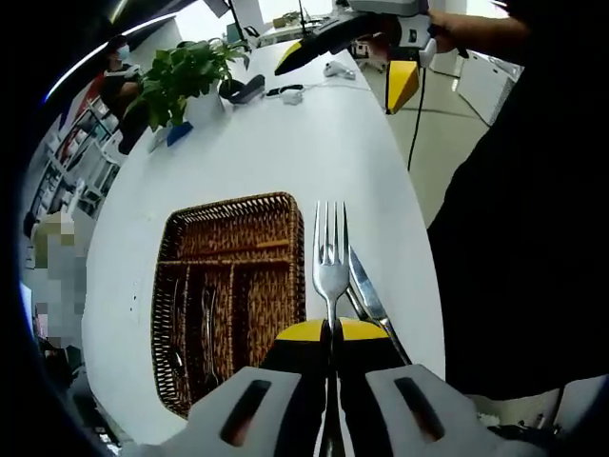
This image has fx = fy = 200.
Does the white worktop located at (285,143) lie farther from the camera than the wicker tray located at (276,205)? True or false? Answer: true
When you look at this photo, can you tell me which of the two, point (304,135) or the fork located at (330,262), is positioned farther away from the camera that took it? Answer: point (304,135)
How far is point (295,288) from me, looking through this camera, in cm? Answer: 22.7cm
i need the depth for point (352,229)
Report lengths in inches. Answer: 11.6in
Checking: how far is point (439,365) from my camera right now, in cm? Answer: 19.8cm
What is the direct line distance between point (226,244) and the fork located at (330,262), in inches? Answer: 9.3in
